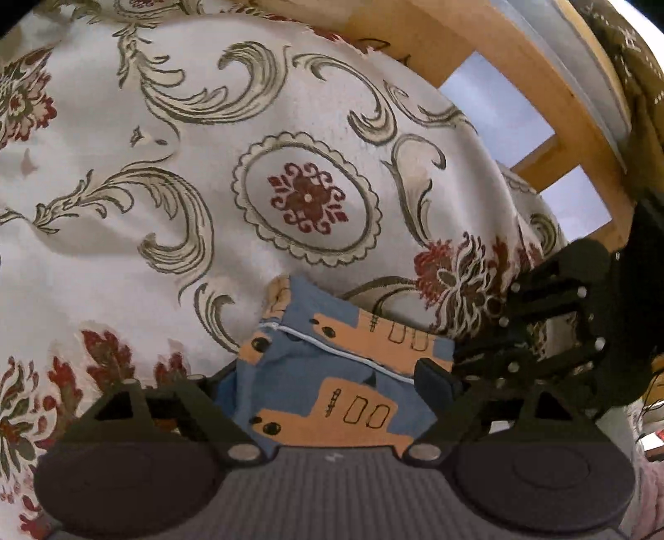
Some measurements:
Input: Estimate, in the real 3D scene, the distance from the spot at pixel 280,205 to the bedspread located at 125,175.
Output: 3.9 inches
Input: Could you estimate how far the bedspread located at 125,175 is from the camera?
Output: 5.6 inches
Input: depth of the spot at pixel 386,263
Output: 7.0 inches
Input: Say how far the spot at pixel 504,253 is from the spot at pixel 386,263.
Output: 3.8 inches
